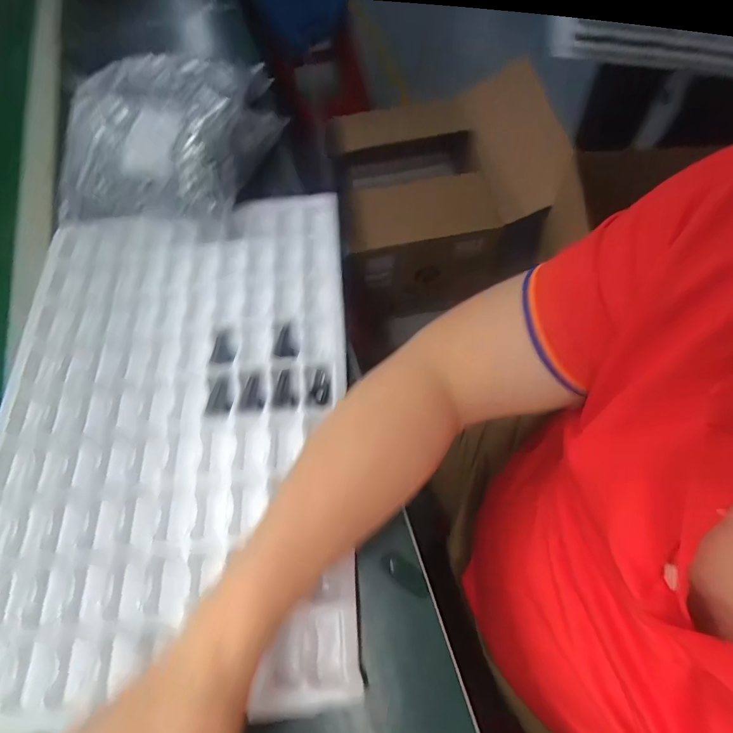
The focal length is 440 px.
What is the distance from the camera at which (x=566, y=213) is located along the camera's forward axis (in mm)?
1001

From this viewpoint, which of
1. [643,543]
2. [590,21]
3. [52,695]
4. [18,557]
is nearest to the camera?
[643,543]

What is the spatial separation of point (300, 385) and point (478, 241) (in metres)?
0.777

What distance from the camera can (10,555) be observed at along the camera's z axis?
1.165 ft

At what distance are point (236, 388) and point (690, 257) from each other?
34.0cm

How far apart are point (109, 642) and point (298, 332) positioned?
0.286 m

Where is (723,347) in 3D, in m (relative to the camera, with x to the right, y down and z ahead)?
(0.164, -0.009, 0.201)

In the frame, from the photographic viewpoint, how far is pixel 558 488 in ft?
1.064

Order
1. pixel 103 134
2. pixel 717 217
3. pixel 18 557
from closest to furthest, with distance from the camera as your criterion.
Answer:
pixel 717 217 → pixel 18 557 → pixel 103 134

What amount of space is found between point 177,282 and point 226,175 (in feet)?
0.403

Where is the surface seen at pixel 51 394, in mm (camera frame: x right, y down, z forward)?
(-298, 27, 413)

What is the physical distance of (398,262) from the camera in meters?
1.104

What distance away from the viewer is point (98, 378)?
419 millimetres

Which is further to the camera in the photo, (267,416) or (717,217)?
(267,416)

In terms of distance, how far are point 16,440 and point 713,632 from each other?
523 millimetres

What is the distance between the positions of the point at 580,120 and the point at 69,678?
4.688 ft

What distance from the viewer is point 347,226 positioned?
40.14 inches

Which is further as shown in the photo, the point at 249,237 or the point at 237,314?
the point at 249,237

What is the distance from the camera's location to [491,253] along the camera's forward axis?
3.531 feet

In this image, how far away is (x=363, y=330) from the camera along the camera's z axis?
1361mm

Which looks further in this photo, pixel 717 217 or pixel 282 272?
pixel 282 272

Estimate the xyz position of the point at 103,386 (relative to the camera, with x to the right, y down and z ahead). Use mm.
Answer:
(-250, 19, 415)

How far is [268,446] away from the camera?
37.3 centimetres
